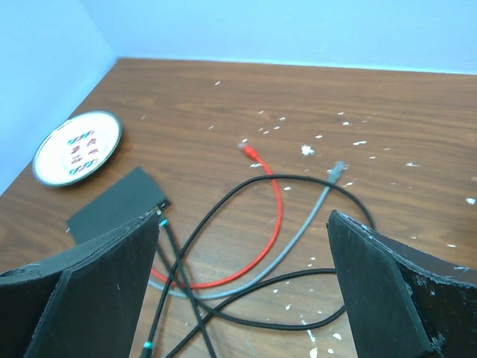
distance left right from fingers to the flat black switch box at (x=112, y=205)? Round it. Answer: Left 22 cm.
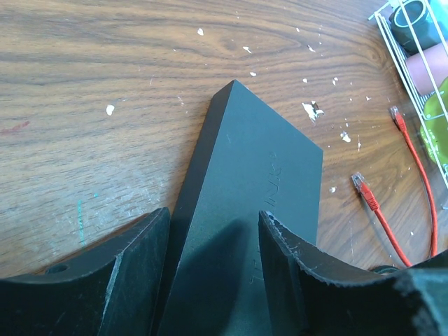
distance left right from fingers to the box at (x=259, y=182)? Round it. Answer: Right 3 cm.
